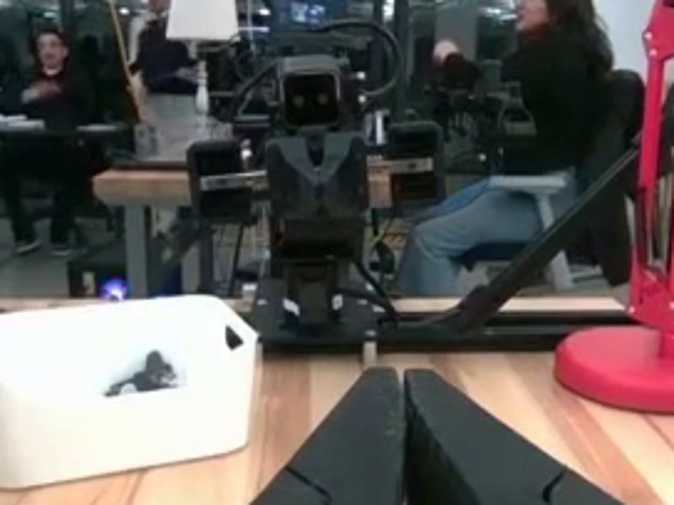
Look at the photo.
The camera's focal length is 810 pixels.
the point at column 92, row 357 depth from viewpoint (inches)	25
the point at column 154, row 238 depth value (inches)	89
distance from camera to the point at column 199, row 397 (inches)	21
